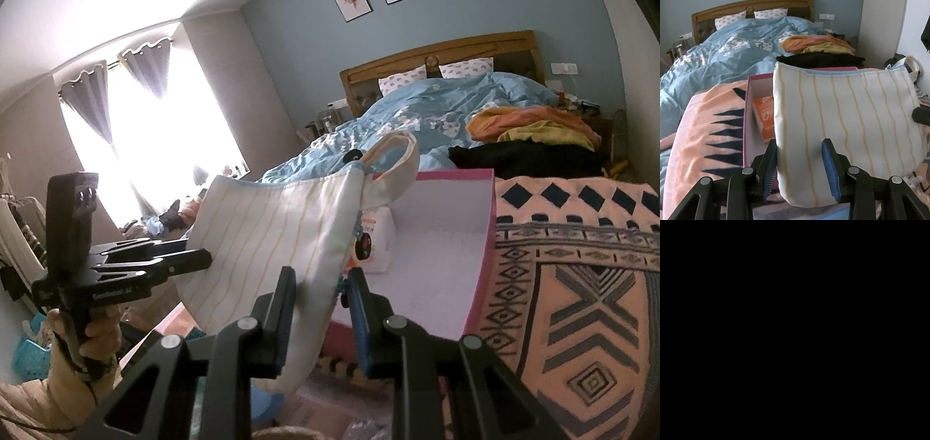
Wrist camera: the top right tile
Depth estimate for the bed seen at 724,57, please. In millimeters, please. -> 907 mm
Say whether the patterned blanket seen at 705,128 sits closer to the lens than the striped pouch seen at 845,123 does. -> no
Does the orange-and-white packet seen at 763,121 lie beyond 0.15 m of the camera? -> yes
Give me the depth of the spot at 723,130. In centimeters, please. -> 35.4 cm
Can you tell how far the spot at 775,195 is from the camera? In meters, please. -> 0.235 m
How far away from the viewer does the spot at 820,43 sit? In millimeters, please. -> 919 mm
